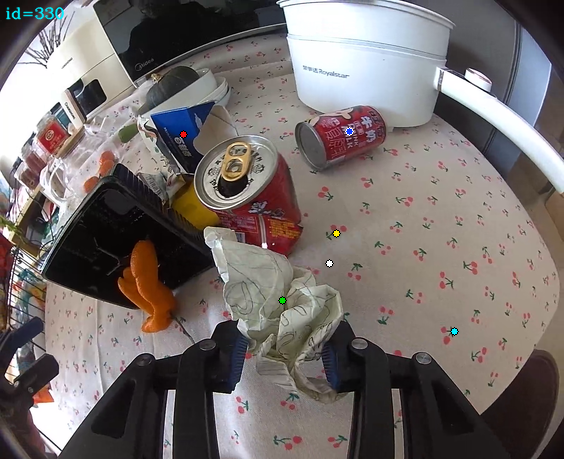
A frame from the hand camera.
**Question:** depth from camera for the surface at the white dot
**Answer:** 159 millimetres.

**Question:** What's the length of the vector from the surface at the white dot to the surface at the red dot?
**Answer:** 164 millimetres.

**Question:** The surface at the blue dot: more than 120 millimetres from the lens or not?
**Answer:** Yes.

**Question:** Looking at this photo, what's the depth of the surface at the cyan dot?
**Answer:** 114 millimetres.

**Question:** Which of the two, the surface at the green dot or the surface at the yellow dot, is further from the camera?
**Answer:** The surface at the yellow dot.

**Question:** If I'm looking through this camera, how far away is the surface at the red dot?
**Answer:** 157 millimetres.

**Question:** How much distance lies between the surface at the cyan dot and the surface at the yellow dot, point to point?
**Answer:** 124 millimetres.

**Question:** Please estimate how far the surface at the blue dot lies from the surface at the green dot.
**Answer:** 163 millimetres.

